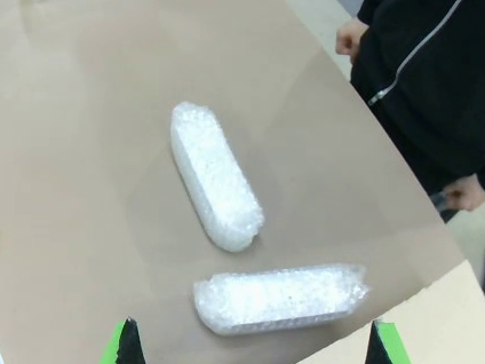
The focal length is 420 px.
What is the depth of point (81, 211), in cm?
48.7
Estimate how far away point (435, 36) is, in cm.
50.6
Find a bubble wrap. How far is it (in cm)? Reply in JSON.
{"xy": [221, 192], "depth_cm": 43.5}
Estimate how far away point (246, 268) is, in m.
0.484
